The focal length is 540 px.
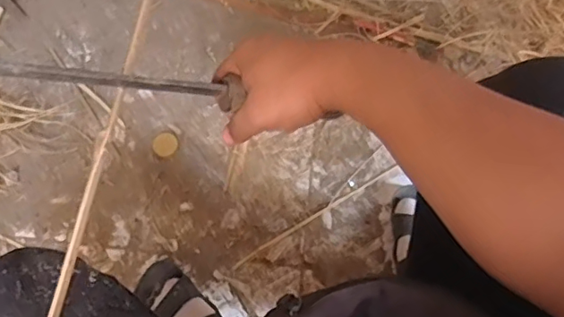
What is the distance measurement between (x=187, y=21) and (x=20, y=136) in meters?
0.33

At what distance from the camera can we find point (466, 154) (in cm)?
32.9

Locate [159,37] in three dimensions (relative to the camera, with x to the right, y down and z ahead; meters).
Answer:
(-0.204, -0.203, 0.903)

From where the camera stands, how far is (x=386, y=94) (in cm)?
35.8

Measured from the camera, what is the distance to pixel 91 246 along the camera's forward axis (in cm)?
79.8

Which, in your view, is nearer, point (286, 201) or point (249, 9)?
point (286, 201)

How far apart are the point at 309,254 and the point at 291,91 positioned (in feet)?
1.44

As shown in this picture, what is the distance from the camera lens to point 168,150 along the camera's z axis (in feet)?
2.77

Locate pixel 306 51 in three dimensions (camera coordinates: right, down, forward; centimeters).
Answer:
(1.8, -7.8, 39.3)

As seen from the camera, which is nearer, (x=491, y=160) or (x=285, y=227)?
(x=491, y=160)

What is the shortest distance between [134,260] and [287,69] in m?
0.50

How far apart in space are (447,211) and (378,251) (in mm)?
441

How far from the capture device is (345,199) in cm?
81.3

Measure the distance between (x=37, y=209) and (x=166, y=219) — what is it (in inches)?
7.91

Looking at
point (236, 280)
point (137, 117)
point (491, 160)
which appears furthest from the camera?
point (137, 117)

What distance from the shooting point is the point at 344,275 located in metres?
0.74

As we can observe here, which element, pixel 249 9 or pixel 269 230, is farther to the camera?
pixel 249 9

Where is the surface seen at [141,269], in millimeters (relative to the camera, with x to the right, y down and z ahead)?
(-206, 162, 790)

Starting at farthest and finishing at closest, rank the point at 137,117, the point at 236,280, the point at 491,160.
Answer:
the point at 137,117 > the point at 236,280 > the point at 491,160

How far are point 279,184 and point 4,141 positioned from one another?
0.43 metres

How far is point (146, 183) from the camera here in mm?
830

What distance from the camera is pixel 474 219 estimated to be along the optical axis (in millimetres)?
337

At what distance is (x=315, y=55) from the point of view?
1.274 feet
